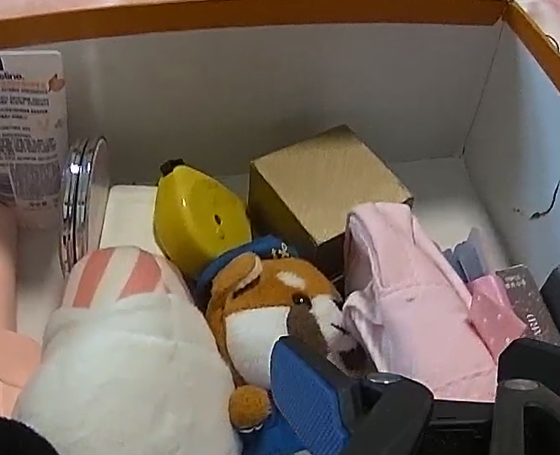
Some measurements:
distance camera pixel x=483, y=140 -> around 35.7 cm
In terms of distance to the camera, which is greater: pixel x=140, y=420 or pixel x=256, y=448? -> pixel x=256, y=448
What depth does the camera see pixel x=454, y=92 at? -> around 34.4 cm
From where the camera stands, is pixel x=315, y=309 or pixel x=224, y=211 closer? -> pixel x=315, y=309
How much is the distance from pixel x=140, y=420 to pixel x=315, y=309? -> around 8.4 cm
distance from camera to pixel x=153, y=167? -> around 34.0 cm
